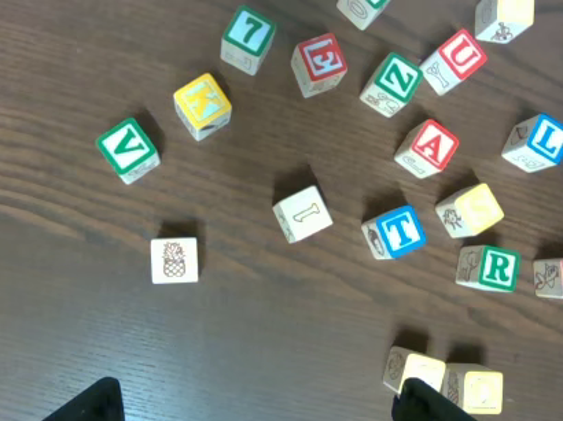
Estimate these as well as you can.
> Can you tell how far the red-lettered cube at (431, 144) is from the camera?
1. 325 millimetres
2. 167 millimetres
1. 325 millimetres
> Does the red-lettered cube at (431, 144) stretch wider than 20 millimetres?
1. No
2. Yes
2. Yes
